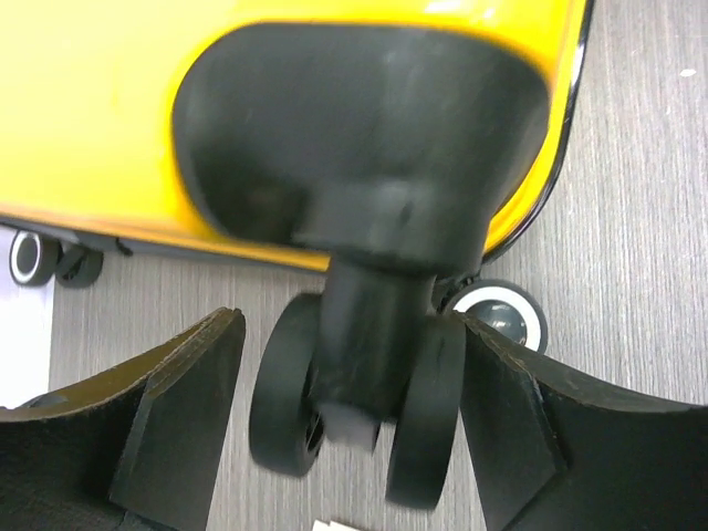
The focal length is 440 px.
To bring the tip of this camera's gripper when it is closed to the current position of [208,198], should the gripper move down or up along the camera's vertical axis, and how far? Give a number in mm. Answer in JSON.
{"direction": "up", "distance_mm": 34}

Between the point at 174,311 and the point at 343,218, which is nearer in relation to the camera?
the point at 343,218

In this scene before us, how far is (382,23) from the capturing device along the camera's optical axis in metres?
0.08

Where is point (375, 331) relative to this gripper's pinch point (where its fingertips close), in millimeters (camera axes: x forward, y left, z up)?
(-55, -8, 5)

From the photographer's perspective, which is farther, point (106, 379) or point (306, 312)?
point (306, 312)

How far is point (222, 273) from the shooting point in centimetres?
34.3

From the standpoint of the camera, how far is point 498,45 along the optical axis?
7.7cm

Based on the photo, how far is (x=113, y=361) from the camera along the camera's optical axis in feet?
1.25

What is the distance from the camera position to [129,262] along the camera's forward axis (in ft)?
1.25

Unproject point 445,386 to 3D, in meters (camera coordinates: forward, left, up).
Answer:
(0.104, -0.022, -0.028)

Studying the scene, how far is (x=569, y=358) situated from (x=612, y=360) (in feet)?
0.07

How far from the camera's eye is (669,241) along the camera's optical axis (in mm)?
236

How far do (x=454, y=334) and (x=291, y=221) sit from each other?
0.162ft

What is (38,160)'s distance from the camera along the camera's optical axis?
0.373 ft

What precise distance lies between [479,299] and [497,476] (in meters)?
0.13

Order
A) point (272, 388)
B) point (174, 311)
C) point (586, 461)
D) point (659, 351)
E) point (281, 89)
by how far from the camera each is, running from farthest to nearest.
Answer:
point (174, 311) > point (659, 351) > point (272, 388) > point (281, 89) > point (586, 461)

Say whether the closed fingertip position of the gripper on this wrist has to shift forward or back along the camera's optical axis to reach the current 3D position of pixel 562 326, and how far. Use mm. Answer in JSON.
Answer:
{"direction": "forward", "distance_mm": 103}

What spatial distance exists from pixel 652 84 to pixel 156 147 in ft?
0.89

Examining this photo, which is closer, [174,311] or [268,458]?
[268,458]

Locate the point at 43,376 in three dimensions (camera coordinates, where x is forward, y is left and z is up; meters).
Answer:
(0.411, 0.298, -0.104)

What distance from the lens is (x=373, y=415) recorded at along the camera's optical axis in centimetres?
9.9

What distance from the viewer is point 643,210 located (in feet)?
0.79

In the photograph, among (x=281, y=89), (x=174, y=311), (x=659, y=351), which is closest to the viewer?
(x=281, y=89)

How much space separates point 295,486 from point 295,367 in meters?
0.24

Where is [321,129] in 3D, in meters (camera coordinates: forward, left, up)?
(0.085, 0.007, 0.027)

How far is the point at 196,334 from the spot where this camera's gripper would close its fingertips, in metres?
0.05

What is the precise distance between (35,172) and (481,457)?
0.14 metres
